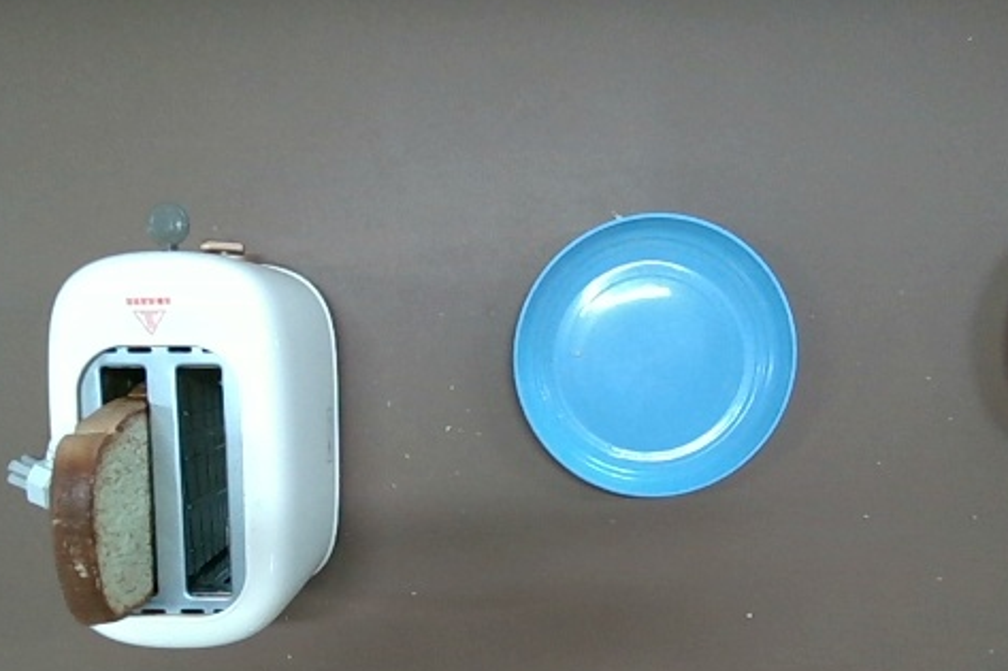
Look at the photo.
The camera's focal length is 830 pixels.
Input: How do the blue plate at column 655, row 335 and the toaster at column 222, row 335 compare, which is closer to the camera?
a) the toaster
b) the blue plate
Output: a)
Input: Measure the width of the blue plate at column 655, row 335 from the image.
a) 19.7cm
b) 13.0cm
Output: a)
Input: what's the real distance the slice at column 101, row 480 to the toaster at column 222, row 335
a) 10.0cm
b) 21.1cm
Output: a)
Input: Could you estimate how far the slice at column 101, row 480 is from the camera?
a) 38.9cm
b) 25.9cm
Output: a)
